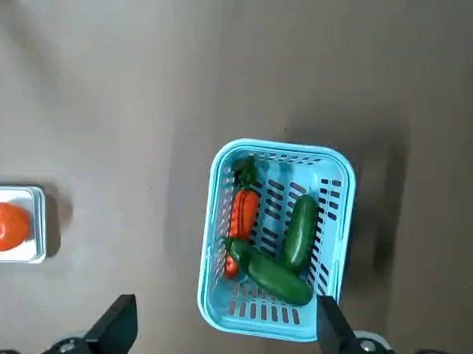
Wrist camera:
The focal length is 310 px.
Per the wrist feed, pointing the jaws at the basket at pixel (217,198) needs a move up.
The horizontal offset in the image from the tool tip to the basket is 3.2 centimetres to the left.
